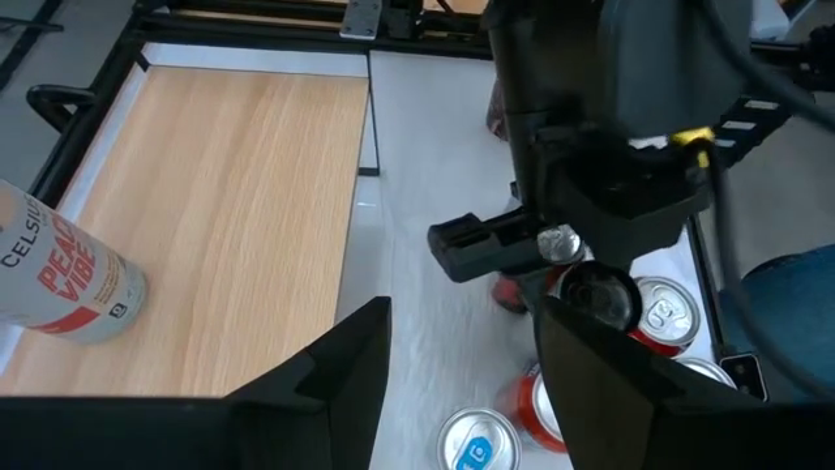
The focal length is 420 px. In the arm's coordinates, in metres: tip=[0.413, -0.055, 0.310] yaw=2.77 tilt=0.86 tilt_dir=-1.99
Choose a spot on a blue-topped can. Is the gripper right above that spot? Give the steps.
Blue-topped can: pixel (476, 441)
Where the gripper would land: (415, 426)
Offset right in the image ~ 0.034 m
Offset up in the image ~ -0.020 m
Image right, in the arm's axes = (cos(yaw), sin(yaw)) = (cos(2.77), sin(2.77)) = (-0.932, 0.363)
Image up, in the arm's axes = (-sin(yaw), cos(yaw)) = (-0.363, -0.932)
Move = offset right * image right + offset up * image up = 0.034 * (-0.932, 0.363) + (-0.020) * (-0.363, -0.932) = (-0.024, 0.031) m
New position = tip + move = (0.413, -0.055) + (-0.024, 0.031) = (0.389, -0.024) m
Distance to move = sqrt((-0.024)**2 + 0.031**2) = 0.039 m
Lined up (within 0.02 m)? 0.039 >= 0.02, so no
